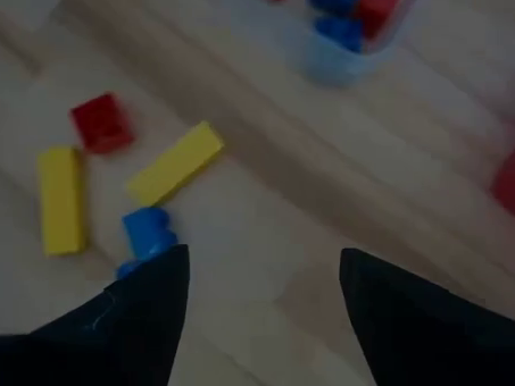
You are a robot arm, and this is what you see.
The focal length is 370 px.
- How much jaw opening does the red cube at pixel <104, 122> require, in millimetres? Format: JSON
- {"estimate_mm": 34}
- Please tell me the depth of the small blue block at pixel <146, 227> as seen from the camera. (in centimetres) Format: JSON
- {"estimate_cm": 23.3}
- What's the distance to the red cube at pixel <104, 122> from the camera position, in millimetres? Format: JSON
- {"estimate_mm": 250}
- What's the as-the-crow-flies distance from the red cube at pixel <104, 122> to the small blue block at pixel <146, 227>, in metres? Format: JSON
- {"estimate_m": 0.079}
